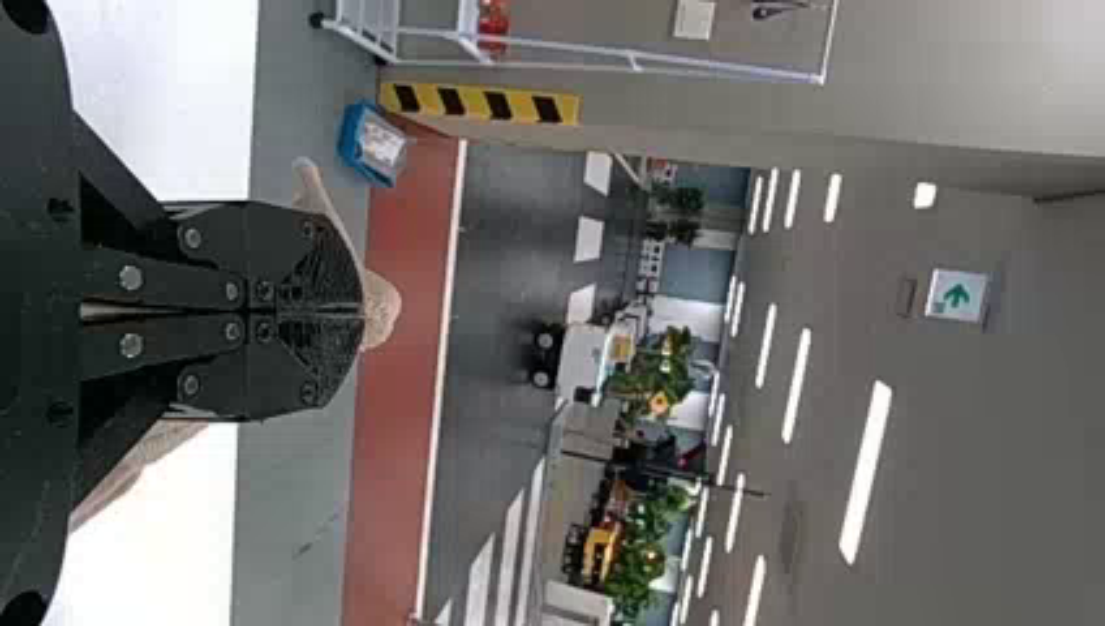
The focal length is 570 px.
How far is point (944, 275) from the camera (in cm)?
264.0
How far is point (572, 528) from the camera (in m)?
9.448
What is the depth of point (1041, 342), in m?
2.245
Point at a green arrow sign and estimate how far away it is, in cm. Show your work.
Pixel: (955, 298)
Opposite edges: (954, 320), (960, 273)
Size in pixels = sqrt((960 - 954)^2 + (320 - 273)^2) = 47 px
Real size: about 22.0 cm
Depth = focal length * real size / size in pixels = 570 * 22.0 / 47 = 266.8 cm
